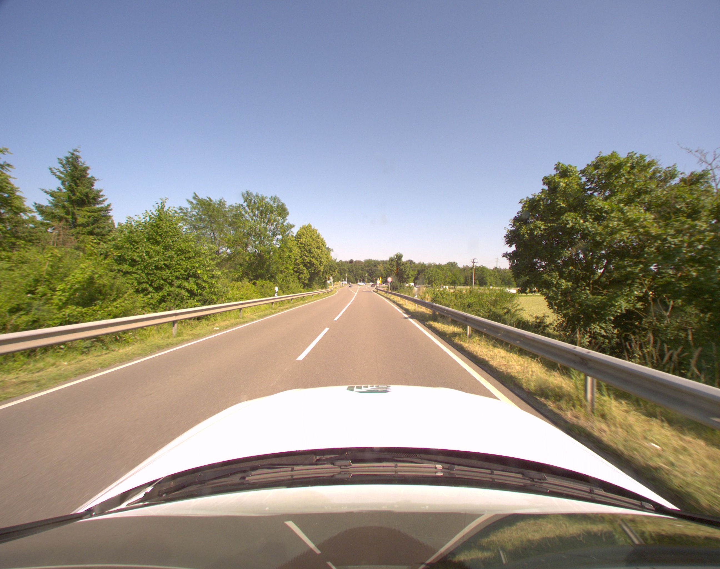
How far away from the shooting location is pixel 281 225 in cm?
2480

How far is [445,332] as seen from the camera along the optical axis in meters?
8.09

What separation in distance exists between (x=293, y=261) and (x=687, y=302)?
29.0m

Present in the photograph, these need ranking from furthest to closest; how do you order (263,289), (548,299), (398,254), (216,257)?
(398,254), (263,289), (216,257), (548,299)

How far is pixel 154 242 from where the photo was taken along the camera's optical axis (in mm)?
11063

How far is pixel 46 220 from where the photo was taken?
27109 millimetres

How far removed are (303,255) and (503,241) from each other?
2988 cm

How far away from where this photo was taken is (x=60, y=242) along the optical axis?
2579 centimetres

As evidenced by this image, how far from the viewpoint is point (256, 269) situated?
24.0m

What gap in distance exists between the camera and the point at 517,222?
9342 mm

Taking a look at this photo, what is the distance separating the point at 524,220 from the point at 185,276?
1397 cm

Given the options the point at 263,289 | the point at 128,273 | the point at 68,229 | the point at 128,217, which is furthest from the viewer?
the point at 68,229

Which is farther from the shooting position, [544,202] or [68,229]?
[68,229]

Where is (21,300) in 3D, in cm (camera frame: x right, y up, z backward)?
(-703, -35, -552)

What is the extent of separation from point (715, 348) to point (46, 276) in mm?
14691

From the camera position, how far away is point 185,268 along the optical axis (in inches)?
458

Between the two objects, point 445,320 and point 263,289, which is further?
point 263,289

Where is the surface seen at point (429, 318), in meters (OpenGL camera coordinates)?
(2.70, -1.47, -11.25)

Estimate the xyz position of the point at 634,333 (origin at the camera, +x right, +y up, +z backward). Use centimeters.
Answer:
(808, -149, -808)

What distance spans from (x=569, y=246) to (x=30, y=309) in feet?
44.8

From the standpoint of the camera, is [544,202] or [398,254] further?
[398,254]

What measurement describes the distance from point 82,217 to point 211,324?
93.1 ft

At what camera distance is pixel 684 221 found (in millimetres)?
5810
